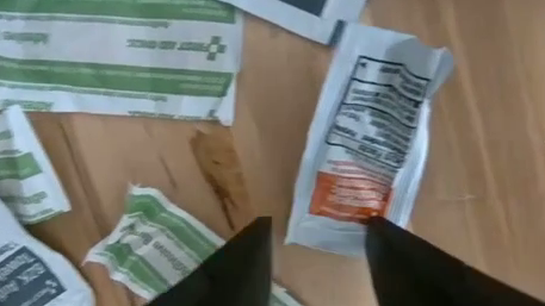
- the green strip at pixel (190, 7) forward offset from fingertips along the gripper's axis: 7 millimeters.
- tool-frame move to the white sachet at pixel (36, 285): 88 millimeters to the left, 21 millimeters down, 1 millimeter forward.
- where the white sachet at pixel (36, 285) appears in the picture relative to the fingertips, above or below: Below.
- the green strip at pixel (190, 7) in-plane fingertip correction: 35 millimeters to the left, 58 millimeters up.
